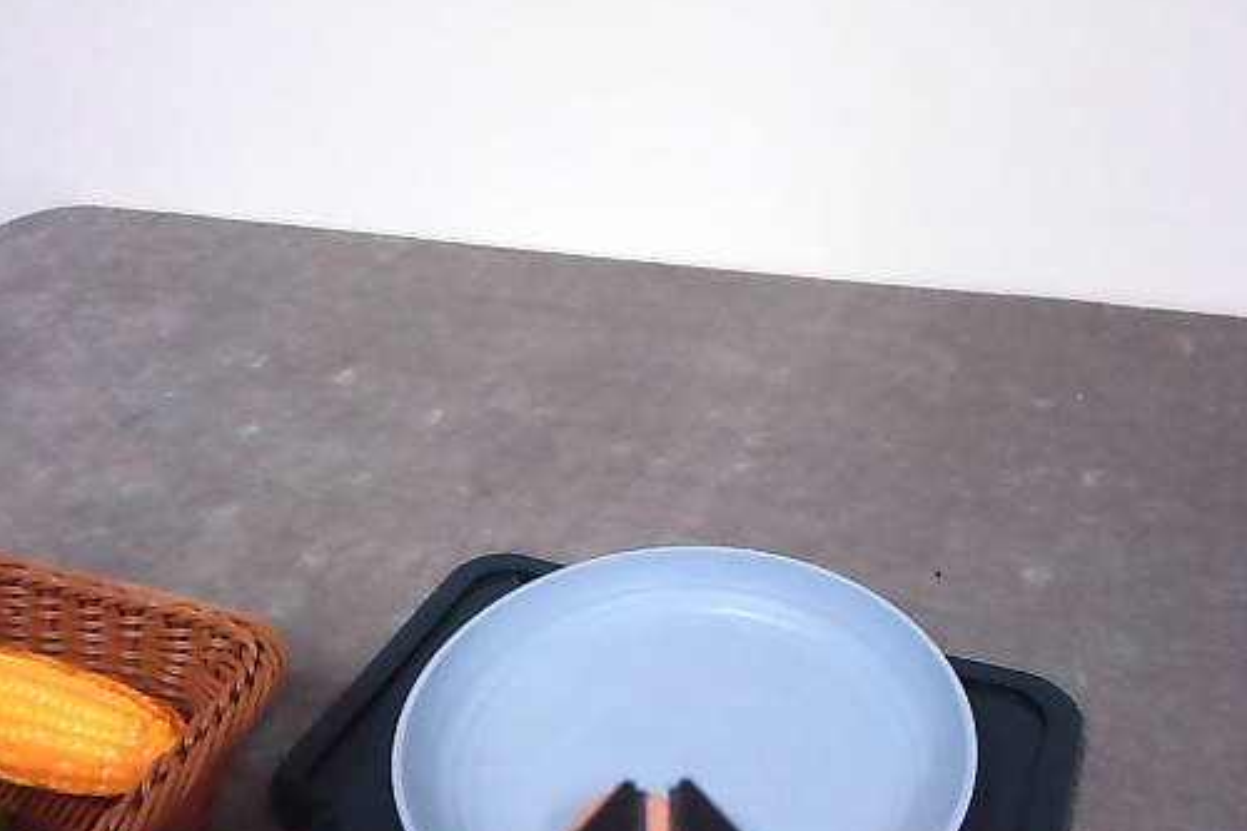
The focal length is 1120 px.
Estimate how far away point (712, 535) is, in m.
0.530
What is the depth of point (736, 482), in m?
0.564
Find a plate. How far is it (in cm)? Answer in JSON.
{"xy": [749, 672], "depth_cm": 44.0}
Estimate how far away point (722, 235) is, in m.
0.765
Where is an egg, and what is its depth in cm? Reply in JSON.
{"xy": [657, 814], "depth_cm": 11.3}
